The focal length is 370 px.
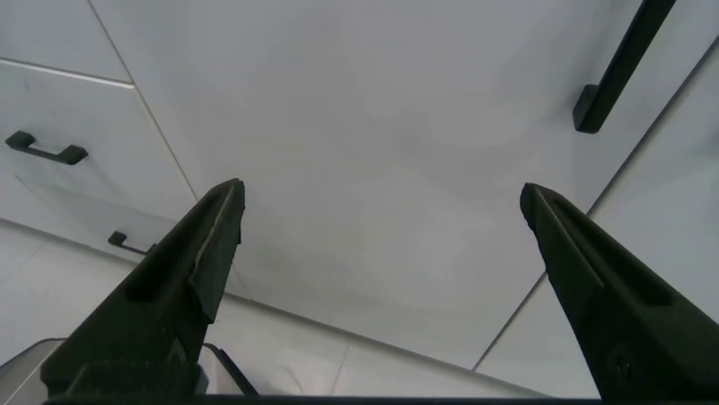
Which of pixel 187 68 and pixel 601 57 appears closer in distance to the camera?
pixel 601 57

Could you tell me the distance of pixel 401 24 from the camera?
0.225 meters

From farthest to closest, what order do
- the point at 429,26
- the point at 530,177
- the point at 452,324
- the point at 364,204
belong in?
the point at 452,324
the point at 364,204
the point at 530,177
the point at 429,26

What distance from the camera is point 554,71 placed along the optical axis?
0.218 meters

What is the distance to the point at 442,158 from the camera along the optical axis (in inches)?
11.45

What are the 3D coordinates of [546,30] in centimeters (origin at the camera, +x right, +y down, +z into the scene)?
(10.5, -9.6, 20.5)

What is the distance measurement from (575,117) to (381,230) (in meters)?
0.212

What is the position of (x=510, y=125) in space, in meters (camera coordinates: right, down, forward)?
(0.104, -0.053, 0.253)

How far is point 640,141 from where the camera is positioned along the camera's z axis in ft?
0.758

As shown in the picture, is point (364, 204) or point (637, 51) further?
point (364, 204)

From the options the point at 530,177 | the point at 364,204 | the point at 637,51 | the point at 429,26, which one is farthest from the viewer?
the point at 364,204

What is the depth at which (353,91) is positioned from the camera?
0.271 metres

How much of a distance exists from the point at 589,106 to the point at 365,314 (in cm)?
41.1

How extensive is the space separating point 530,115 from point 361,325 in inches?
16.51

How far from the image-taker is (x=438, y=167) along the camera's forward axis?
299 millimetres

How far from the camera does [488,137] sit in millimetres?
266

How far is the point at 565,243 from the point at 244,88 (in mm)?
269

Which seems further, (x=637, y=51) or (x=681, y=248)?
(x=681, y=248)

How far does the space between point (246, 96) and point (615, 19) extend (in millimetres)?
254

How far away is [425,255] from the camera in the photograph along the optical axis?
385 millimetres

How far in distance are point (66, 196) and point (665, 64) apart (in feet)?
2.396

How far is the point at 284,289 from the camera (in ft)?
1.876

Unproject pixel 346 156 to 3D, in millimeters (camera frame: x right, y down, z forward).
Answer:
(-10, -40, 324)
